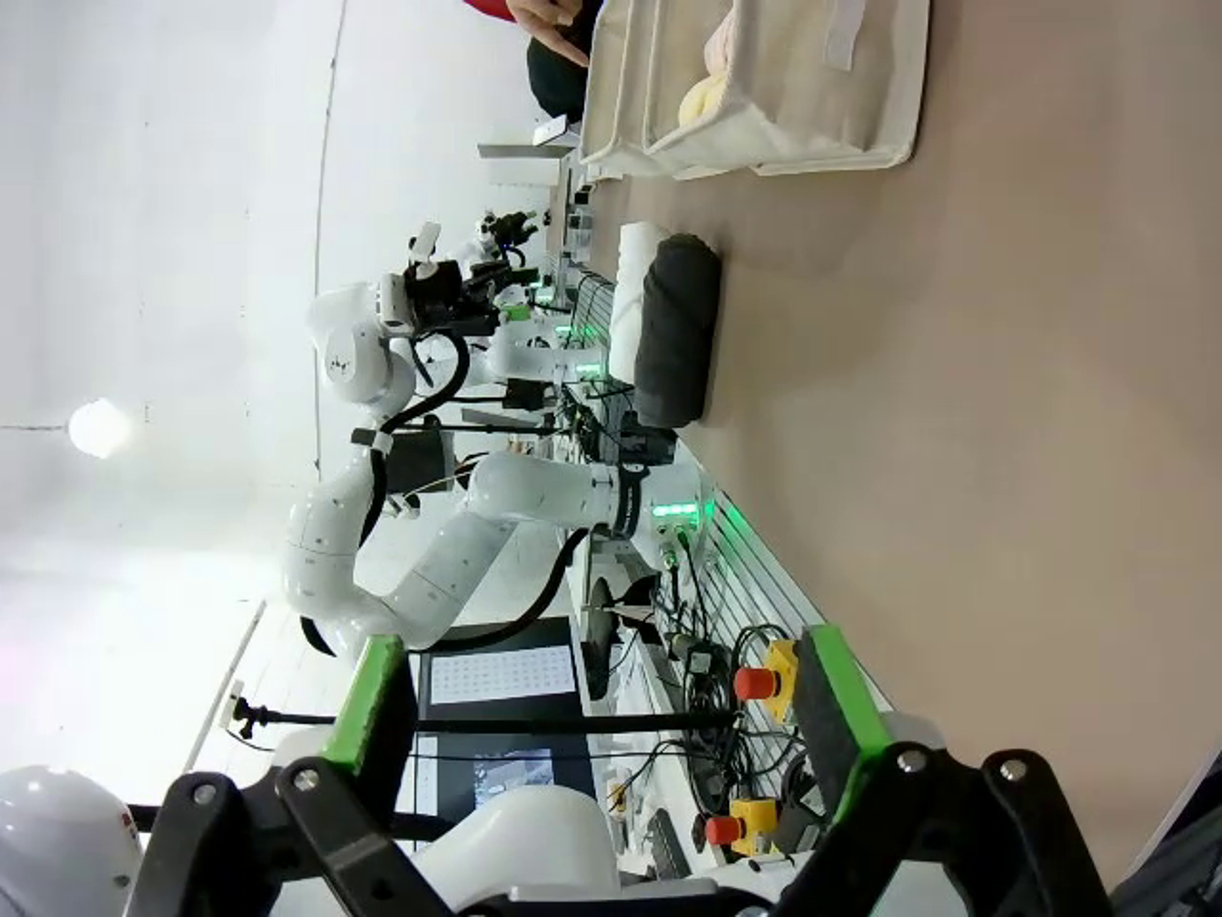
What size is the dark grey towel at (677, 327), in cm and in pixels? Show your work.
True span: about 21.0 cm
Endpoints: (668, 426), (687, 236)
Apparent span = sqrt((687 - 668)^2 + (426 - 236)^2) = 191 px
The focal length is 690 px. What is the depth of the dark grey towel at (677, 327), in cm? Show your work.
Depth = focal length * true span / apparent span = 690 * 21.0 / 191 = 75.9 cm
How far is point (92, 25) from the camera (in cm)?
334.3
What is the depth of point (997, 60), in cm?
28.8
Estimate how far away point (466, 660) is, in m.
1.482
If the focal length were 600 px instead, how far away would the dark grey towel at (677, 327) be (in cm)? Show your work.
Depth = focal length * true span / apparent span = 600 * 21.0 / 191 = 66.0 cm
